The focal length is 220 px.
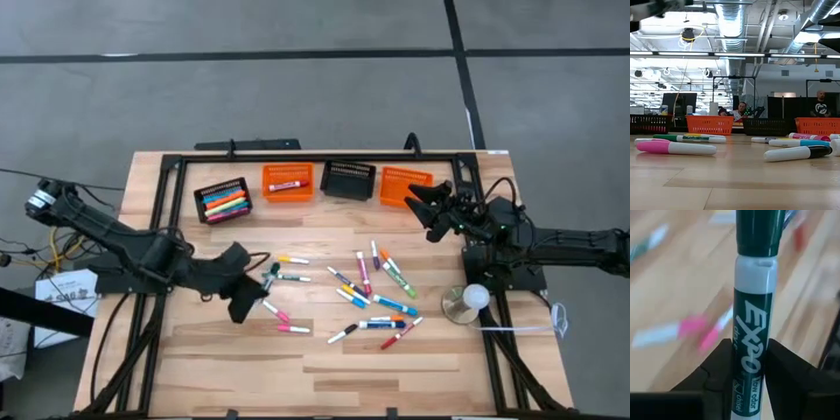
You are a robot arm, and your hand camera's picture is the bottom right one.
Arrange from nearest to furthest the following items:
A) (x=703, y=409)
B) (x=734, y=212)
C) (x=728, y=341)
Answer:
(x=703, y=409) < (x=728, y=341) < (x=734, y=212)

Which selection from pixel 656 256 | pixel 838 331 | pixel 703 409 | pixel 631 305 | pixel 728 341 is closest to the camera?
pixel 703 409

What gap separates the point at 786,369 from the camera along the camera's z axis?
0.240 feet

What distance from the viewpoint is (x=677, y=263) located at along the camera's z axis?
0.27 meters

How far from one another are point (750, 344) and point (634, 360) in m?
0.19

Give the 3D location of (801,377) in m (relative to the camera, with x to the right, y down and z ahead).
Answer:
(0.021, 0.019, 0.067)

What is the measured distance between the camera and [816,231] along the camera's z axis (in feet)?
1.49

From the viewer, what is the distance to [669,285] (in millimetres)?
262

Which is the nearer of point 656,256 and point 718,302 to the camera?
point 656,256

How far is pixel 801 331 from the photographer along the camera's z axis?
383 millimetres

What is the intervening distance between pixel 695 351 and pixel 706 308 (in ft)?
0.19

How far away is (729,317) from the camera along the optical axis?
300mm

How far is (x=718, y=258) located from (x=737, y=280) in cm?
24.0

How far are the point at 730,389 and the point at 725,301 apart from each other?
234 millimetres

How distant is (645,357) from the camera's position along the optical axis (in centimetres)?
23.5

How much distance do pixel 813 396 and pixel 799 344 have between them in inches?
13.10

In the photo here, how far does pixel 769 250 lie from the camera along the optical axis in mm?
73

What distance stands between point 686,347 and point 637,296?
0.08 m

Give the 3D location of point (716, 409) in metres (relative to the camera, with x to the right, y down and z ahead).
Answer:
(-0.004, 0.020, 0.046)

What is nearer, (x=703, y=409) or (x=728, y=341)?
(x=703, y=409)

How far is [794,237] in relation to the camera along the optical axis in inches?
16.08

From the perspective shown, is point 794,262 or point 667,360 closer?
point 667,360

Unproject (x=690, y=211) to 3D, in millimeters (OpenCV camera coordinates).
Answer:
(-61, -143, 293)
